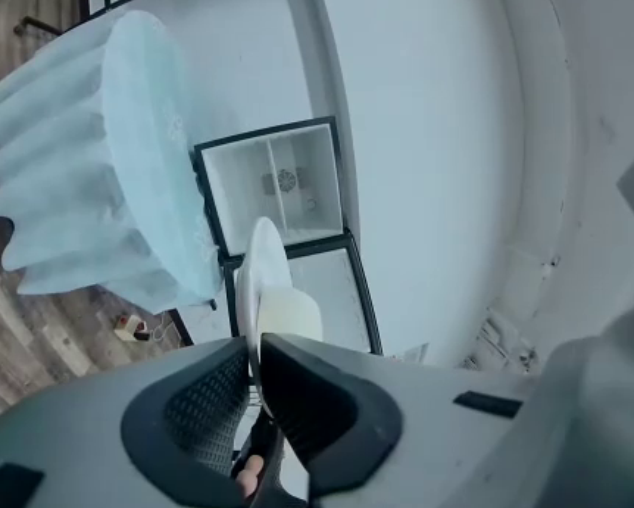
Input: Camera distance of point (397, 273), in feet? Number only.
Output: 5.1
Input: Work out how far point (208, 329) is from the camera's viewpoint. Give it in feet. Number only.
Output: 5.2
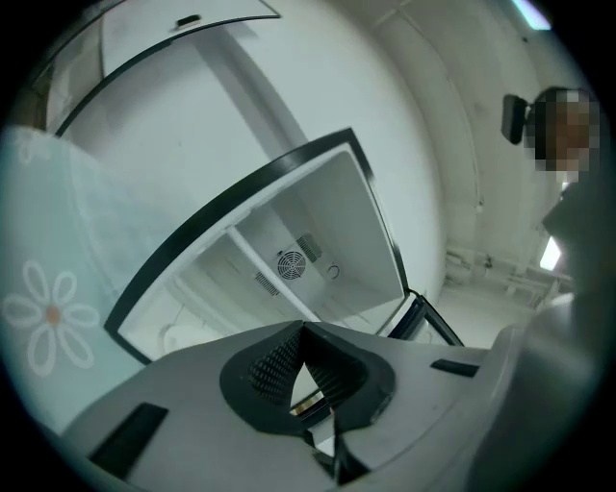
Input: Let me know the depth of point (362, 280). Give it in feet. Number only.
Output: 1.3
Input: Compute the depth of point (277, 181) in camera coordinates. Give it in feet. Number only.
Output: 0.5
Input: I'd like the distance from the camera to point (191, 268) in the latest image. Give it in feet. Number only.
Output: 0.9
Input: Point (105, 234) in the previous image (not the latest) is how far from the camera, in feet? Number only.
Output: 0.9
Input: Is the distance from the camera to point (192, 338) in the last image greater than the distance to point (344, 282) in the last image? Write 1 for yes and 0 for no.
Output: 0
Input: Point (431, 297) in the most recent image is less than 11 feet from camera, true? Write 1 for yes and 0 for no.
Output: 1
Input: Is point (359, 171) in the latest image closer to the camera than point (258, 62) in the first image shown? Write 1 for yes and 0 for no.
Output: 1
